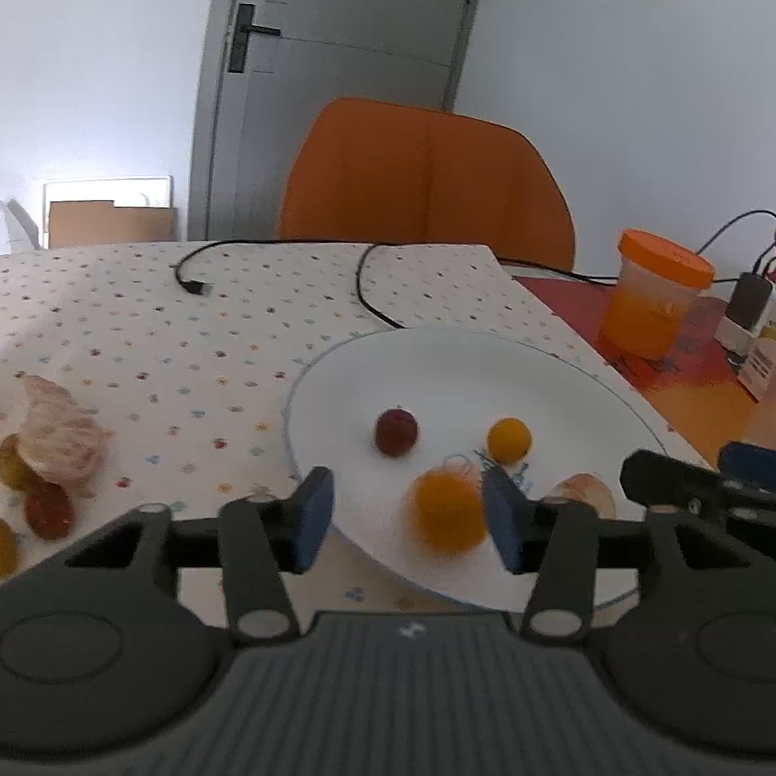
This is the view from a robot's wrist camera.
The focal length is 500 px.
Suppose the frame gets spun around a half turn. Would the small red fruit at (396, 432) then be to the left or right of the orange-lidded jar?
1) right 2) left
1
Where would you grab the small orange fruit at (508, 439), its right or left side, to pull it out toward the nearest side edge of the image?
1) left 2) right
2
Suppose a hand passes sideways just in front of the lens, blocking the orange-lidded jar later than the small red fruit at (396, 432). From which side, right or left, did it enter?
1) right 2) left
2
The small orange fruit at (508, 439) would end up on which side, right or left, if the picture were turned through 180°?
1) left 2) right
1
